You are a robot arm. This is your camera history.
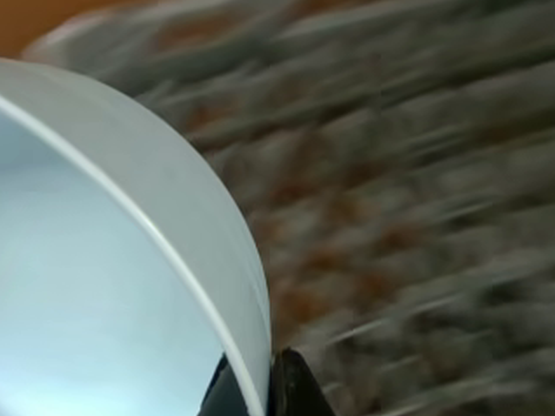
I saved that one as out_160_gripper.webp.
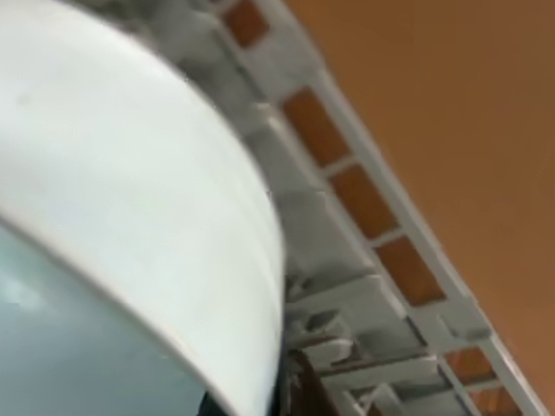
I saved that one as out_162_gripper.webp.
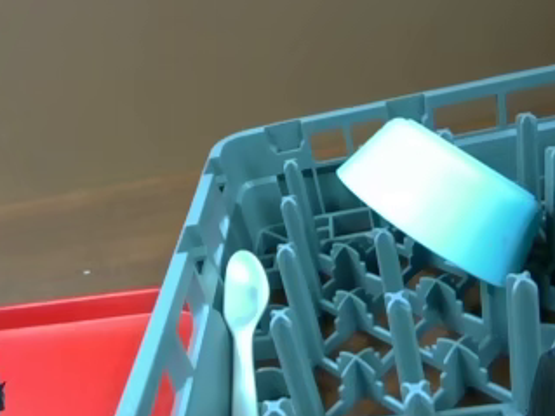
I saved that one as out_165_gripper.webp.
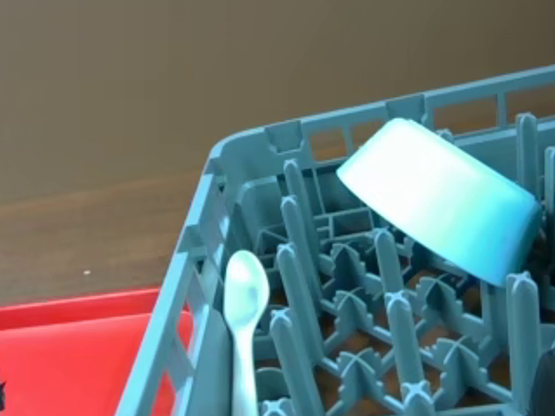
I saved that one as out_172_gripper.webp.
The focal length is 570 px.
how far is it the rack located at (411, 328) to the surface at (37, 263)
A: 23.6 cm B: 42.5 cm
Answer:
B
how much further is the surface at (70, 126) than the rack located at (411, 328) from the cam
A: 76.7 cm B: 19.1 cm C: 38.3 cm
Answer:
C
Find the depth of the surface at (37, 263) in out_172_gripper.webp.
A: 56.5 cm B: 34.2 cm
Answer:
A
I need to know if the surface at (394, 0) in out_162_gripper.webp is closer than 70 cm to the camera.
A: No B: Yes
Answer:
B
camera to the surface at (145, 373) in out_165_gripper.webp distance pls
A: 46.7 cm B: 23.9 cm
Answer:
B
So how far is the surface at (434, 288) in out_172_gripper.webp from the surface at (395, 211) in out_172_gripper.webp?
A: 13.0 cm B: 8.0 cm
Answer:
B
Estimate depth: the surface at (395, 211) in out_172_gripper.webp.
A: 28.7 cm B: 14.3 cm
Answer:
A
